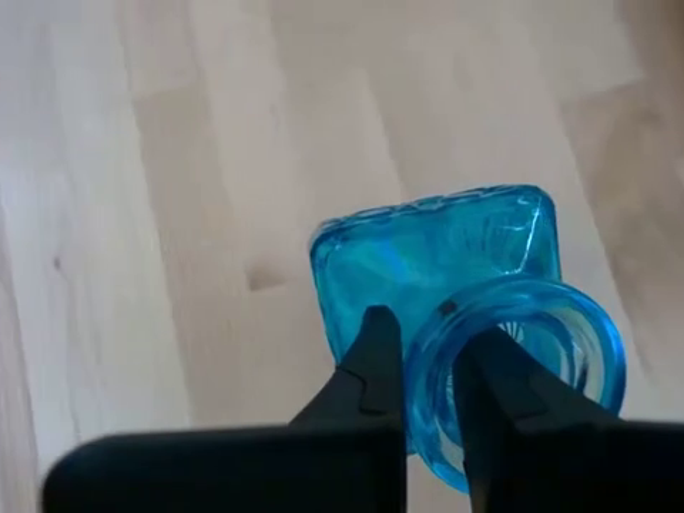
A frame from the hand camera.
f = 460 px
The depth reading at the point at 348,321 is 115 mm.
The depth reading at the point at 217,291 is 265 mm.
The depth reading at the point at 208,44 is 282 mm.
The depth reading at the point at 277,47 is 273 mm.
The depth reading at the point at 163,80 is 285 mm.
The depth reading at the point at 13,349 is 284 mm.
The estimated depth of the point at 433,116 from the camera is 252 mm.
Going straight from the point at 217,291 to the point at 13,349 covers 129 mm.
